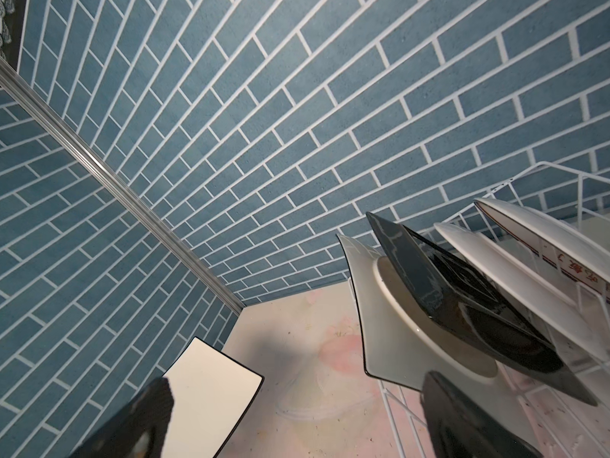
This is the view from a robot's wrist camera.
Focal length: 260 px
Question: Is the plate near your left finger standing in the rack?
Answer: No, it's outside the rack.

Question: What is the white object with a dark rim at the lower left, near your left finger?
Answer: It is a white square plate with a black rim.

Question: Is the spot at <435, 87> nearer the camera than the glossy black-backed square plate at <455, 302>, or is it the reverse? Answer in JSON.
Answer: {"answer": "glossy black-backed square plate at <455, 302>"}

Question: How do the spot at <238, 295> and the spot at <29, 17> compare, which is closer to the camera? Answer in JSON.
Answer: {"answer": "spot at <29, 17>"}

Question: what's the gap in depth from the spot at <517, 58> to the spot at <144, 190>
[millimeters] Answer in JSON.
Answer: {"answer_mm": 366}

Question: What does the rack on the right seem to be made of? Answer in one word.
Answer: Metal

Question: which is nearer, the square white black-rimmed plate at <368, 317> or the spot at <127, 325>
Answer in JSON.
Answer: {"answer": "square white black-rimmed plate at <368, 317>"}

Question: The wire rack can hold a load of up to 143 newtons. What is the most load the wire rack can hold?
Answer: 143 newtons

